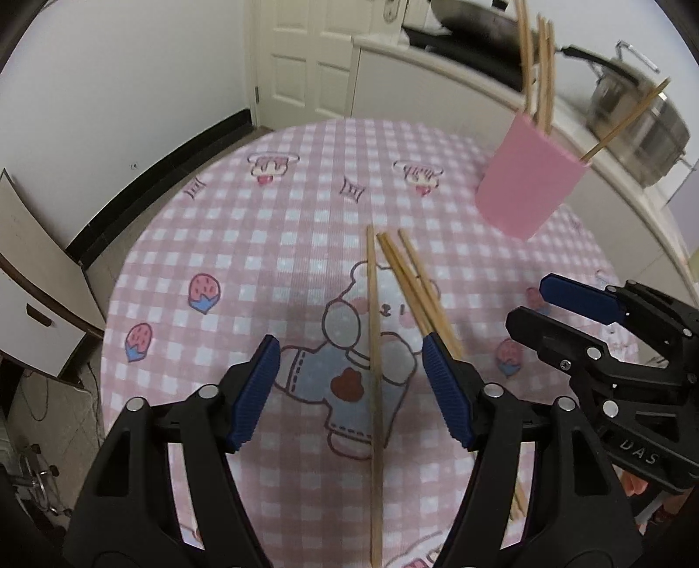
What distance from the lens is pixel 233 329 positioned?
0.163m

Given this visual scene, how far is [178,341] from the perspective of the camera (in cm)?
15.2

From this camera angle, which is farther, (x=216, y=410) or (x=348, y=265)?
(x=348, y=265)

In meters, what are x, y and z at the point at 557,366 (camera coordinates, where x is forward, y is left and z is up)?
(0.084, -0.087, -0.041)

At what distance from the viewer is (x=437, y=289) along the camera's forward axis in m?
0.196

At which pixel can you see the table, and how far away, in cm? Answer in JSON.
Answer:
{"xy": [262, 245], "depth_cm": 19.9}

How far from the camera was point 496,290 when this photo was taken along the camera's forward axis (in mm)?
202

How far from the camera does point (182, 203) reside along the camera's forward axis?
0.212 meters

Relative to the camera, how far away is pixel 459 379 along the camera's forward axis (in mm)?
83

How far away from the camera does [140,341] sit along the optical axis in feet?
0.478

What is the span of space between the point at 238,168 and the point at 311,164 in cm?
7.5

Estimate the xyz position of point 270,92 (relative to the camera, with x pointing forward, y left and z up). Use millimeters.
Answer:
(1235, 460, 989)

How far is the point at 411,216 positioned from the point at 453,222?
0.134 ft

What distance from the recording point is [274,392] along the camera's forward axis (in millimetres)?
147

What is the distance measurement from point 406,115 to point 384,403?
51.6 cm

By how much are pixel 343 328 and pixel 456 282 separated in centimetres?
9.6

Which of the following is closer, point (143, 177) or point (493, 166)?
point (493, 166)

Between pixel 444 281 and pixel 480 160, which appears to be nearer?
pixel 444 281
